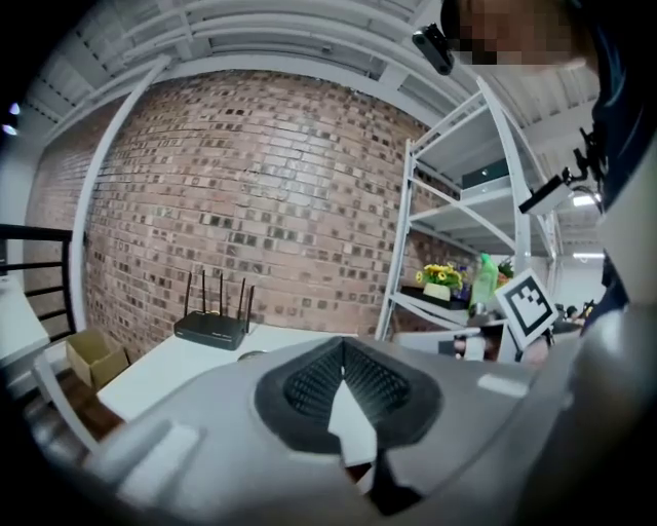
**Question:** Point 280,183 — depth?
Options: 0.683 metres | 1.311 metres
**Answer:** 0.683 metres

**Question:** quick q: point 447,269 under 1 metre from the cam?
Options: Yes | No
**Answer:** Yes

